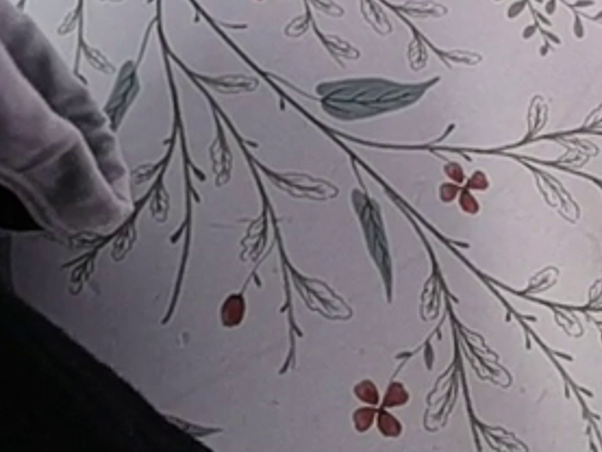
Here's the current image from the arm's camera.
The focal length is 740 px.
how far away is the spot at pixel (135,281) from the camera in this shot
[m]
0.177 m
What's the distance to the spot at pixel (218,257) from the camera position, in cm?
18.1 cm
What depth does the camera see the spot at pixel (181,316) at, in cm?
17.5 cm
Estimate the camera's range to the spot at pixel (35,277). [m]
0.175 m
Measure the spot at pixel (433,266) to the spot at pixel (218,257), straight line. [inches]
2.1 in
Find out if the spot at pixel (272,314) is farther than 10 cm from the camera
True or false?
true
